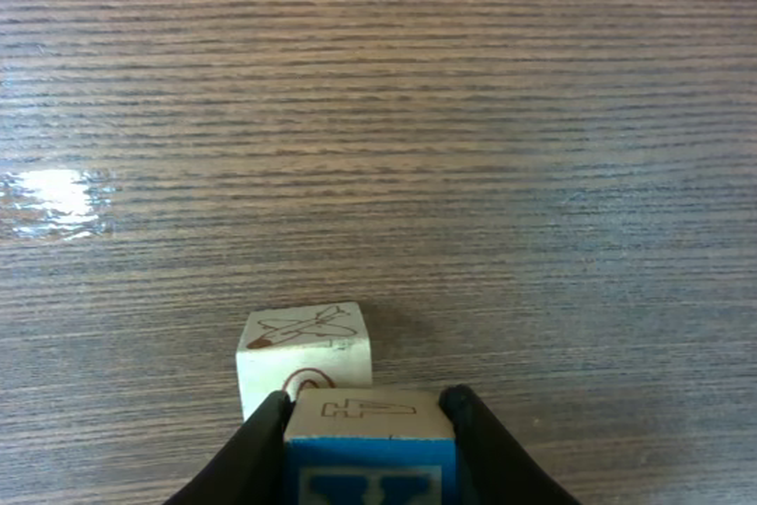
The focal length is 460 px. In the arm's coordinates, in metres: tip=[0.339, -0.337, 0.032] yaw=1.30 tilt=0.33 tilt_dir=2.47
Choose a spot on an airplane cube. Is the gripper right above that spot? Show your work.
Airplane cube: pixel (304, 349)
Spot straight below the gripper: (367, 414)
Gap right in the image ≈ -0.012 m
Gap up in the image ≈ 0.011 m
Image right, in the arm's axes = (cos(yaw), sin(yaw)) = (cos(1.30), sin(1.30)) = (0.267, 0.964)
Image up, in the arm's axes = (-sin(yaw), cos(yaw)) = (-0.964, 0.267)
Move = gap right × image right + gap up × image up = -0.012 × (0.267, 0.964) + 0.011 × (-0.964, 0.267) = (-0.014, -0.009) m
New position = tip + move = (0.339, -0.337) + (-0.014, -0.009) = (0.325, -0.346) m
Distance to move = √((-0.014)² + (-0.009)²) = 0.017 m
Lined up (within 0.02 m)? 0.017 < 0.02, so yes
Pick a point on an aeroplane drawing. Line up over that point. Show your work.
Aeroplane drawing: pixel (285, 328)
Spot straight below the gripper: (367, 414)
Gap right in the image ≈ -0.018 m
Gap up in the image ≈ 0.013 m
Image right, in the arm's axes = (cos(yaw), sin(yaw)) = (cos(1.30), sin(1.30)) = (0.267, 0.964)
Image up, in the arm's axes = (-sin(yaw), cos(yaw)) = (-0.964, 0.267)
Move = gap right × image right + gap up × image up = -0.018 × (0.267, 0.964) + 0.013 × (-0.964, 0.267) = (-0.017, -0.014) m
New position = tip + move = (0.339, -0.337) + (-0.017, -0.014) = (0.322, -0.351) m
Distance to move = √((-0.017)² + (-0.014)²) = 0.022 m
Lined up to begin with (within 0.02 m)? 0.022 ≥ 0.02, so no
